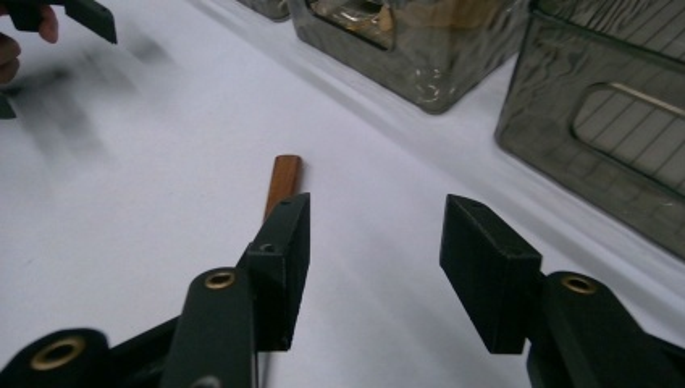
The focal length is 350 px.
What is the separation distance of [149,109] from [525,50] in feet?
0.85

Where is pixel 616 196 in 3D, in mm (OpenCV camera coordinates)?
(120, 1, 152)

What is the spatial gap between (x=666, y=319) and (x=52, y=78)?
0.46 metres

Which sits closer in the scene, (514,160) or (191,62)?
(514,160)

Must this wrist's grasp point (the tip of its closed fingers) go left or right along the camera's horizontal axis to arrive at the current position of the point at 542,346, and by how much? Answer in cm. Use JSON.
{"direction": "right", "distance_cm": 3.0}

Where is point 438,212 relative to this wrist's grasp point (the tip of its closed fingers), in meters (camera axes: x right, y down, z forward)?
(0.040, 0.003, 0.067)

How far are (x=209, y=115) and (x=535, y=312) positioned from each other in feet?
0.79

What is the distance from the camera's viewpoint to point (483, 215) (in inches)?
3.43

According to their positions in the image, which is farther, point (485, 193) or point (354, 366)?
point (485, 193)

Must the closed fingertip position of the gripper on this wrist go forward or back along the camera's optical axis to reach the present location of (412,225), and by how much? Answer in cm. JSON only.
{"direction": "forward", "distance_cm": 6.5}

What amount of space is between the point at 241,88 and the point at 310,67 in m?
0.06

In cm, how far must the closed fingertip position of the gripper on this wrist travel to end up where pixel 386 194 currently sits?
8.0

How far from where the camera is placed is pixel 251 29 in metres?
0.31

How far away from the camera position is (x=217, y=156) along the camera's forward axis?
0.749 ft

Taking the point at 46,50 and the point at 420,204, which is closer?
the point at 420,204

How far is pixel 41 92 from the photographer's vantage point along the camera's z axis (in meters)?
0.31

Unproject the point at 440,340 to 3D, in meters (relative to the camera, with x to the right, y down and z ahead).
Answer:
(0.041, 0.061, 0.147)

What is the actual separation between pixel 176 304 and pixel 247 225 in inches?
2.07

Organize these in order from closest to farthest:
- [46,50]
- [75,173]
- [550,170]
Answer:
[550,170]
[75,173]
[46,50]

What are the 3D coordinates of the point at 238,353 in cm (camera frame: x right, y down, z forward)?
(-1.5, 2.3, 5.1)

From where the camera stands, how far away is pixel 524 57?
0.480 feet

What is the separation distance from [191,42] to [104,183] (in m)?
0.15

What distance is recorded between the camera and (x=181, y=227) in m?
0.20

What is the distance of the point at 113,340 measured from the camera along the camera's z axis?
17.1cm

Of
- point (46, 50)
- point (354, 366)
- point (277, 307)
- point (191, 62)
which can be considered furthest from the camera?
point (46, 50)

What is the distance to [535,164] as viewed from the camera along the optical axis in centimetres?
17.8

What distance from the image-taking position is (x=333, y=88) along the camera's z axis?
0.24 m
